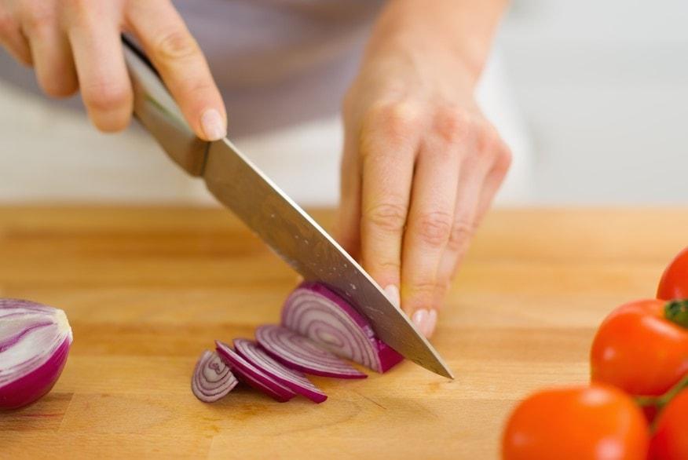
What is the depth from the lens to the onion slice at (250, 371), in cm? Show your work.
Opposite edges: (215, 342), (293, 397)
True span across the view ≈ 3.7 cm
Span in the image = √((293 - 215)² + (397 - 342)²) = 95 px
Focal length ≈ 1480 px
Depth = focal length · true span / span in the image = 1480 · 3.7 / 95 = 57.6 cm
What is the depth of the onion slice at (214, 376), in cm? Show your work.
Opposite edges: (198, 359), (227, 395)
True span across the view ≈ 1.8 cm
Span in the image = √((227 - 198)² + (395 - 359)²) = 46 px
Depth = focal length · true span / span in the image = 1480 · 1.8 / 46 = 57.9 cm
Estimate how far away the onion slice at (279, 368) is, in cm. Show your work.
Opposite edges: (234, 340), (324, 401)
True span across the view ≈ 4.2 cm
Span in the image = √((324 - 234)² + (401 - 340)²) = 109 px
Depth = focal length · true span / span in the image = 1480 · 4.2 / 109 = 57.0 cm
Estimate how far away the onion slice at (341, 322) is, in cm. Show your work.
Opposite edges: (286, 299), (403, 359)
True span across the view ≈ 5.3 cm
Span in the image = √((403 - 286)² + (359 - 299)²) = 131 px
Depth = focal length · true span / span in the image = 1480 · 5.3 / 131 = 59.9 cm
